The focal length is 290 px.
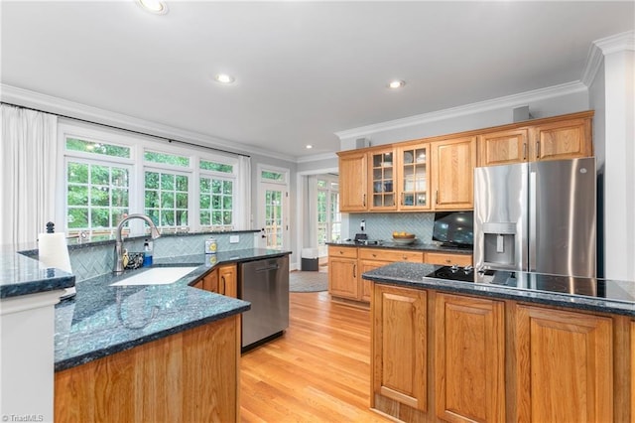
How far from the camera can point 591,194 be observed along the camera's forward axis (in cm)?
243

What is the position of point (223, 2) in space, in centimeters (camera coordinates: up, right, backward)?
(136, -61, -190)

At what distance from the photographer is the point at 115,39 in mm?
2283

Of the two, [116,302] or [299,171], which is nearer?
[116,302]

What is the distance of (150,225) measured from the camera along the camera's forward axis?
6.64 ft

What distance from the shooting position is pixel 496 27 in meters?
2.14

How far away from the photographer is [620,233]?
2250 millimetres

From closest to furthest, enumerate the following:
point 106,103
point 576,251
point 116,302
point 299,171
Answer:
point 116,302
point 576,251
point 106,103
point 299,171

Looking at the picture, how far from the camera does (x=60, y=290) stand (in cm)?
72

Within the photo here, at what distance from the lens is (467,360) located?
159cm

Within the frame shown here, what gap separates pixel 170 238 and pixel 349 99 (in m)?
2.48

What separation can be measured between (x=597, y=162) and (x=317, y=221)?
18.3ft

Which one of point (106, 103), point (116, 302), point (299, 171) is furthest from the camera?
point (299, 171)

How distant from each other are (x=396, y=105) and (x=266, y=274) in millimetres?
2593

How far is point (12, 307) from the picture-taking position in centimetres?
65

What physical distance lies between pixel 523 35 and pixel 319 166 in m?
4.70

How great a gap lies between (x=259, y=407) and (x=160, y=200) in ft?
11.9

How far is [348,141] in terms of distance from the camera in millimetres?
4863

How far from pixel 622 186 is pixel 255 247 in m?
3.38

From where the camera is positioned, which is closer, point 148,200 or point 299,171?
point 148,200

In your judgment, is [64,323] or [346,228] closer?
[64,323]

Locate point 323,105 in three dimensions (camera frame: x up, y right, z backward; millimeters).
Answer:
(1326, 81, -3670)

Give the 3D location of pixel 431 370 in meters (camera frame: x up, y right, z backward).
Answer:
(-0.93, 0.66, -1.71)
